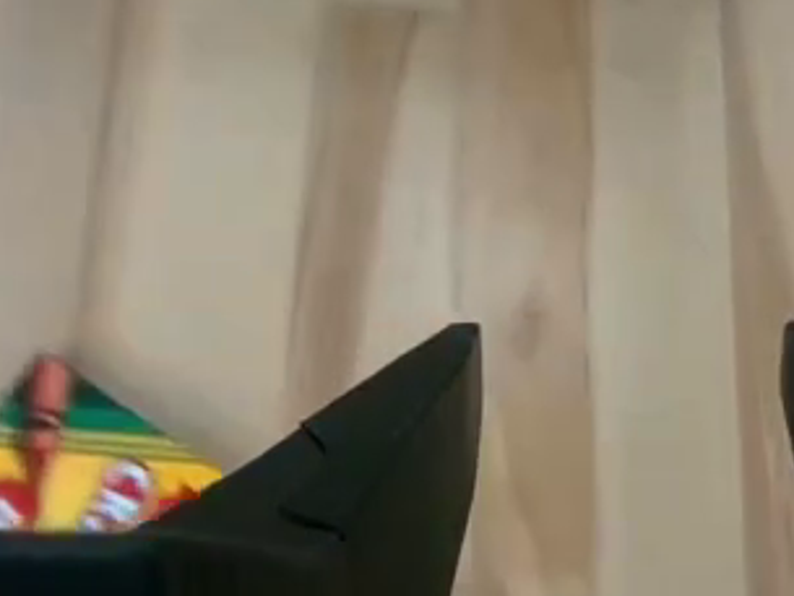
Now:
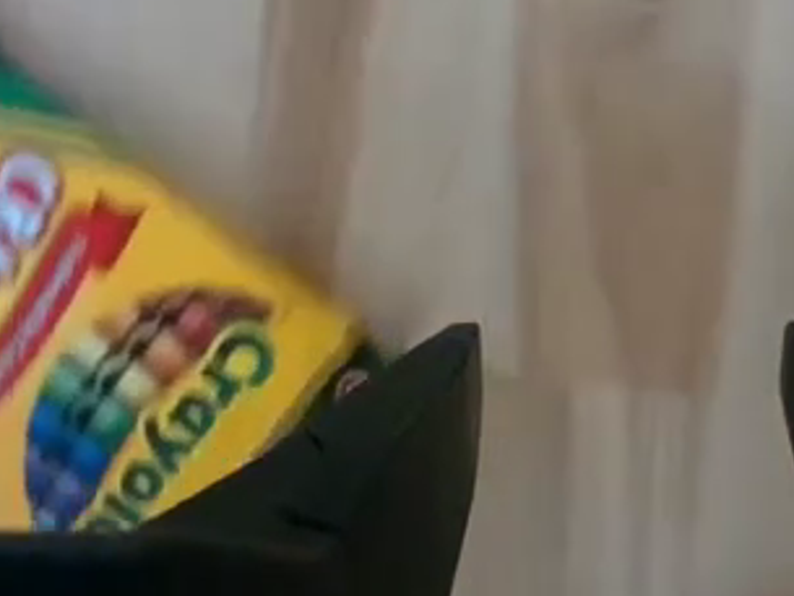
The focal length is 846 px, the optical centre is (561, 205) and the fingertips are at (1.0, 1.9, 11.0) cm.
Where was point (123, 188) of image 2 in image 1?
[198, 479]
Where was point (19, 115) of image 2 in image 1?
[123, 439]
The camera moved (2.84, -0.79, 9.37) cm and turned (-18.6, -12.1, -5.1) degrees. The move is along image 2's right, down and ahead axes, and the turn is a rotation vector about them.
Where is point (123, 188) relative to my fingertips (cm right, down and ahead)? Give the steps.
In image 1: (198, 479)
Lens distortion: small
Corrected for the turn = (198, 479) rotated by (18.6, 12.1, 5.1) degrees = (398, 165)
Shift in x = 398 - 123 = 275 px
Pixels from centre = 398 - 561 = -163 px
Depth = (focal length · move right - pixels from centre · move ahead) / shift = (846 · 2.84 - (-163) · 9.37) / 275 = (2402.64 - (-1527.31)) / 275 = 3929.95 / 275 = 14.3 cm
Right of the camera = (x - centre x) · depth / focal length = (123 - 561) · 14.3 / 846 = -7.4 cm
Down from the camera = (y - centre y) · depth / focal length = (188 - 205) · 14.3 / 846 = -0.3 cm
Offset = (right, down, depth) - fingertips = (-7.4, -0.3, 14.3) - (1.0, 1.9, 11.0) = (-8.4, -2.2, 3.3) cm
Between the fingers? no
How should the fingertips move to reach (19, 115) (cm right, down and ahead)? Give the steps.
In image 1: (123, 439)
Lens distortion: small
Corrected for the turn = (123, 439) rotated by (18.6, 12.1, 5.1) degrees = (334, 123)
Shift in x = 334 - 19 = 315 px
Pixels from centre = 334 - 561 = -227 px
Depth = (focal length · move right - pixels from centre · move ahead) / shift = (846 · 2.84 - (-227) · 9.37) / 315 = (2402.64 - (-2126.99)) / 315 = 4529.63 / 315 = 14.4 cm
Right of the camera = (x - centre x) · depth / focal length = (19 - 561) · 14.4 / 846 = -9.2 cm
Down from the camera = (y - centre y) · depth / focal length = (115 - 205) · 14.4 / 846 = -1.5 cm
Offset = (right, down, depth) - fingertips = (-9.2, -1.5, 14.4) - (1.0, 1.9, 11.0) = (-10.2, -3.4, 3.4) cm
Between the fingers? no
